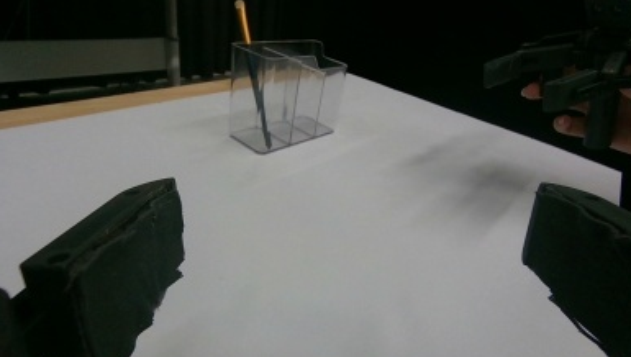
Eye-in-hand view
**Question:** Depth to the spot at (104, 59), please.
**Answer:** About 1579 mm from the camera.

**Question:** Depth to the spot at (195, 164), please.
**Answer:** About 346 mm from the camera.

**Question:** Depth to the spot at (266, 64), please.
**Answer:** About 344 mm from the camera.

